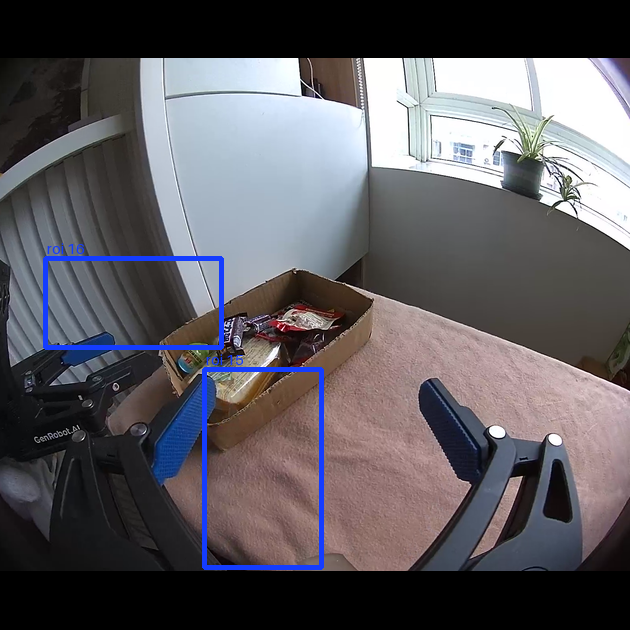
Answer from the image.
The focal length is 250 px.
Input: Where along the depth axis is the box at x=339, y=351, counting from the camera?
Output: In camera coordinates, the box at x=339, y=351 has a depth of 11.4 inches.
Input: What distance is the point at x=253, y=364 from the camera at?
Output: From the viewpoint of this photo, the point at x=253, y=364 is 10.5 inches away.
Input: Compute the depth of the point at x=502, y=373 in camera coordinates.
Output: The point at x=502, y=373 is at a depth of 10.5 inches.
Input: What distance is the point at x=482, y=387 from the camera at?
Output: From the lens, the point at x=482, y=387 is about 10.2 inches away.
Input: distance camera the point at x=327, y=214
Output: The image puts the point at x=327, y=214 at a depth of 23.7 inches.
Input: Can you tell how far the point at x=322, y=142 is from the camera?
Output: Measured from the camera, the point at x=322, y=142 is 19.1 inches away.
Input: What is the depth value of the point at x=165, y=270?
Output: Along the camera's viewing axis, the point at x=165, y=270 is 15.0 inches out.
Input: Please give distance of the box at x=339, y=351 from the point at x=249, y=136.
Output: distance from the box at x=339, y=351 to the point at x=249, y=136 is roughly 15.1 inches
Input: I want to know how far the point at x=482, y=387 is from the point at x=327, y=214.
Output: Measured point to point, the point at x=482, y=387 and the point at x=327, y=214 are 20.8 inches apart.
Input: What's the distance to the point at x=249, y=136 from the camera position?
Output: The range from the camera to the point at x=249, y=136 is 13.1 inches.
